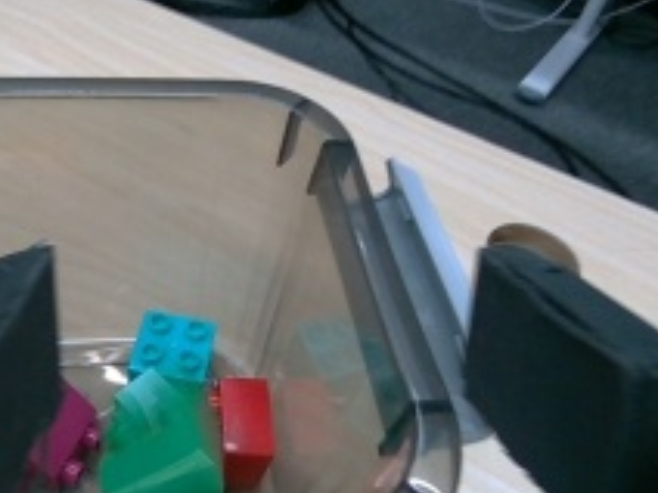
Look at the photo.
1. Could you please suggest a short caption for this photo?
Colourful toy bricks in a see-through bin
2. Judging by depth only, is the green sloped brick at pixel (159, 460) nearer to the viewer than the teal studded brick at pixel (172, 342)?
yes
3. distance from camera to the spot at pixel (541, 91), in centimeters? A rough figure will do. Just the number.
171
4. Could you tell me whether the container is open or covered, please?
The container is open at the top.
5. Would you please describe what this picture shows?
A see-through plastic container holding a few colourful toy bricks sits on a light wooden surface, with dark gripper fingers at the edges and black cables in the background.
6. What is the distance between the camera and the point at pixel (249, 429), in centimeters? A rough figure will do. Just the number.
25
